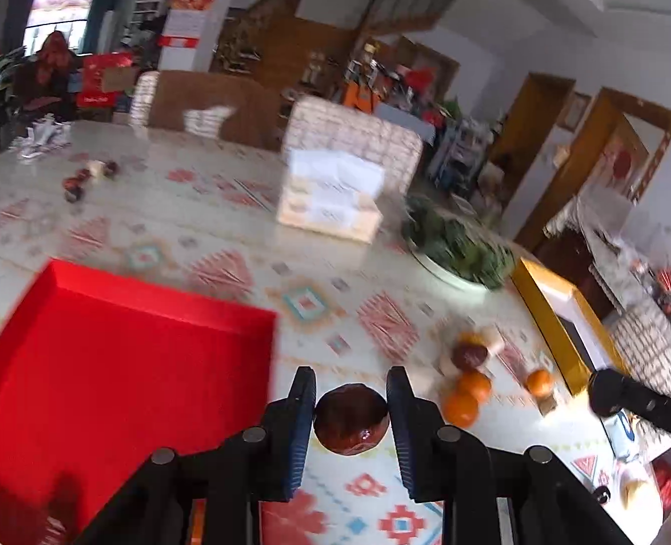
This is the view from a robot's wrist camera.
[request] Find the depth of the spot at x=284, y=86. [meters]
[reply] around 3.092 meters
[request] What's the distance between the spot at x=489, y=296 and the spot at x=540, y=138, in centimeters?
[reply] around 326.8 centimeters
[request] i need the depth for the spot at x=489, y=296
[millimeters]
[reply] around 466 millimeters
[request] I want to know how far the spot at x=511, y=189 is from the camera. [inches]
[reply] around 117.5 inches
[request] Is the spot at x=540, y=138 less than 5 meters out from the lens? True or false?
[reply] true
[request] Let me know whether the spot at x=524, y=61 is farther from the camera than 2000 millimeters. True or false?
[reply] true
